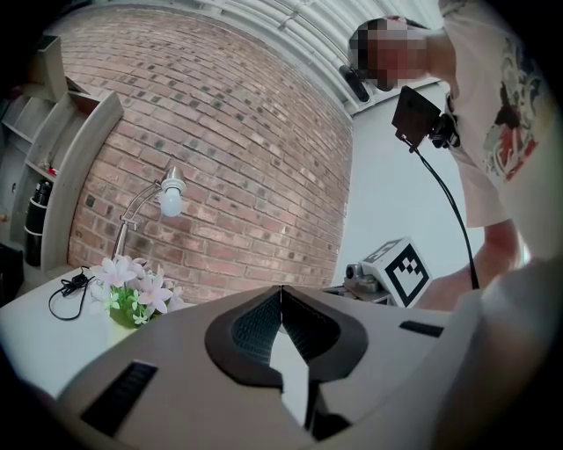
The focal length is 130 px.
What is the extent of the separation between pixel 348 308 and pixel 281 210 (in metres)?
0.59

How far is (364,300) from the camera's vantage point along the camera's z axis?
0.11 meters

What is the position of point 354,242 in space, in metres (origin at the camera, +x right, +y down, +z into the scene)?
(0.530, 0.138, 0.871)

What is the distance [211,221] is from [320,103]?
1237 millimetres

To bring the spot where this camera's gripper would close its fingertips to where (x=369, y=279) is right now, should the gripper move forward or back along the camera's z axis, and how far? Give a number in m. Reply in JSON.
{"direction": "forward", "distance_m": 0.024}

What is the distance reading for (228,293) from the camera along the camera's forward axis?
1.610ft

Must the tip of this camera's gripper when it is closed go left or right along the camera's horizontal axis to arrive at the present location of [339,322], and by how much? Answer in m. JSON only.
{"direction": "right", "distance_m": 0.020}

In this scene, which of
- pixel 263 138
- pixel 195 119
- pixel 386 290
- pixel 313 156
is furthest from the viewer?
pixel 313 156

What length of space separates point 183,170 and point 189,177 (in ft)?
0.12

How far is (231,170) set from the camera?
0.51m

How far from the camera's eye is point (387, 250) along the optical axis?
136 mm

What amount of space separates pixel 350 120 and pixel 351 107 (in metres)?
0.17

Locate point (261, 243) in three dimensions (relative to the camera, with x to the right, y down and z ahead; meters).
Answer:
(-0.084, 0.094, 0.581)

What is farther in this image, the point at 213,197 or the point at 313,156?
the point at 313,156

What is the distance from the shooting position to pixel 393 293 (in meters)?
0.10

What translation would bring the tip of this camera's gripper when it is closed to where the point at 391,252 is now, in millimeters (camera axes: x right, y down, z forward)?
(113, -20, 10)

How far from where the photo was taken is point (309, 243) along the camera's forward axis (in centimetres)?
74.9

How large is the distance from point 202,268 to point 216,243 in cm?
10.8

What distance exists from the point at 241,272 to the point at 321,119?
116.2 cm

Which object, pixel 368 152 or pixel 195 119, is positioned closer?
pixel 195 119

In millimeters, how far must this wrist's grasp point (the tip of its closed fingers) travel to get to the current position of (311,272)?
724

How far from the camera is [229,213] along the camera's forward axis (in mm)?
502

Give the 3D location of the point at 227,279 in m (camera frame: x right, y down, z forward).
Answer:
(-0.215, 0.228, 0.493)

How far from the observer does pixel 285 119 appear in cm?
65.9

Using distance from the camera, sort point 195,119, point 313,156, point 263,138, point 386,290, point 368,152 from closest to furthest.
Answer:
1. point 386,290
2. point 195,119
3. point 263,138
4. point 313,156
5. point 368,152

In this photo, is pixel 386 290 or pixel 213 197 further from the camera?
pixel 213 197

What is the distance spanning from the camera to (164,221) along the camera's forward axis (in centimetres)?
37.0
